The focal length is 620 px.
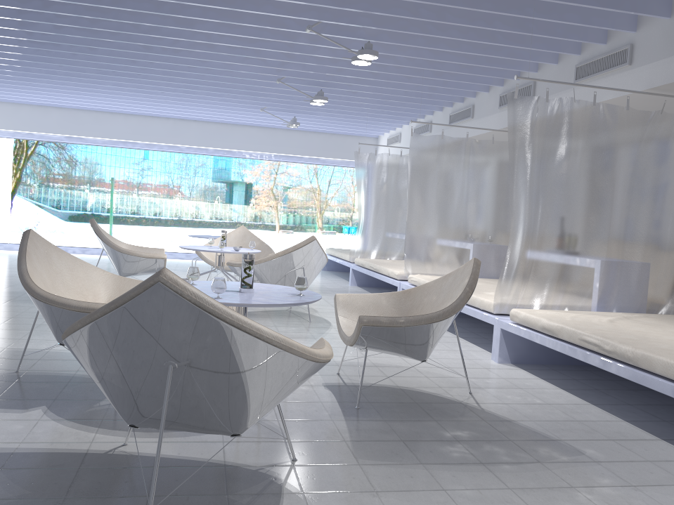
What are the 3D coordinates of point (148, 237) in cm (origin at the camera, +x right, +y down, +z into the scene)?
(-379, -30, 1248)

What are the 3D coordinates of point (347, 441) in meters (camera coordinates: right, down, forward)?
(0.04, 0.79, 2.60)

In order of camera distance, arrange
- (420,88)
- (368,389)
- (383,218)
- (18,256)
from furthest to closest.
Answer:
(383,218) > (420,88) > (368,389) > (18,256)

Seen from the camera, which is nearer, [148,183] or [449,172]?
[449,172]

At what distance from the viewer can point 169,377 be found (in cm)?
179

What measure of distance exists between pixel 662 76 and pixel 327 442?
354cm

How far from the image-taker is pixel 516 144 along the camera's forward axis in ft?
14.2

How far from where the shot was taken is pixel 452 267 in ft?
21.8

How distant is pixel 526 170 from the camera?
4.30 m

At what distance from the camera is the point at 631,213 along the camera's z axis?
4.56 meters

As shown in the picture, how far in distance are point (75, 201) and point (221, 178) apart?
2.86 metres

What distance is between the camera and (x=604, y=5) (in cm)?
419

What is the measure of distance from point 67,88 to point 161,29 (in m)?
3.81

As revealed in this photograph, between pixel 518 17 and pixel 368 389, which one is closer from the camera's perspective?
pixel 368 389

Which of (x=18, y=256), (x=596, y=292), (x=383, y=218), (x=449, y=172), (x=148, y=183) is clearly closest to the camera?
(x=18, y=256)

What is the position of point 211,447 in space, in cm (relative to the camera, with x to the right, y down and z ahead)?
(-49, 76, 243)

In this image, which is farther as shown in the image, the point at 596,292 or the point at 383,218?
the point at 383,218

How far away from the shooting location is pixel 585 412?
328 cm

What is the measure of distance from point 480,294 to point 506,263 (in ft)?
1.87

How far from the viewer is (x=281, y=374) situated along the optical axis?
189cm

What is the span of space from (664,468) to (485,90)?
5.24 metres

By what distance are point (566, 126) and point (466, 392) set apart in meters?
2.05

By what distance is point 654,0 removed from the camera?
427cm
